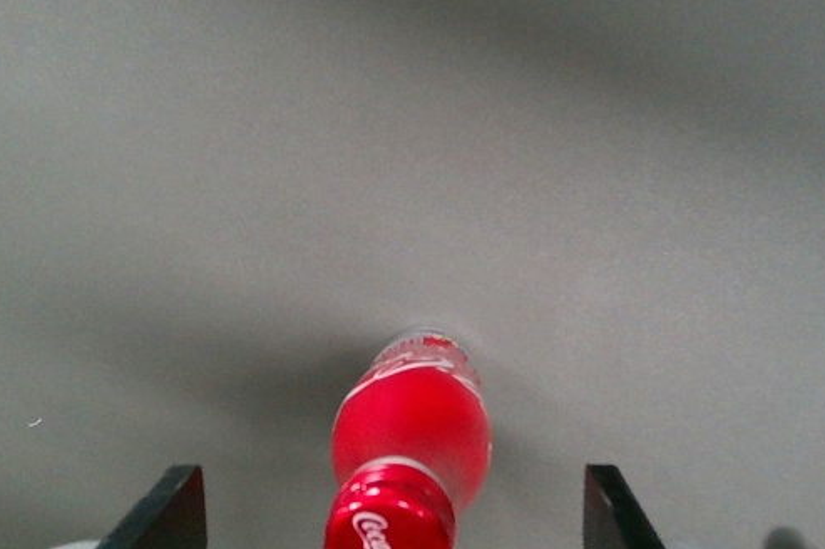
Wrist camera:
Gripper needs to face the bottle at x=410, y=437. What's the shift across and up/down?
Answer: The move is 0.006 m right and 0.009 m up.
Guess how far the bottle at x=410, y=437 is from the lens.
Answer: Close to 0.157 m.
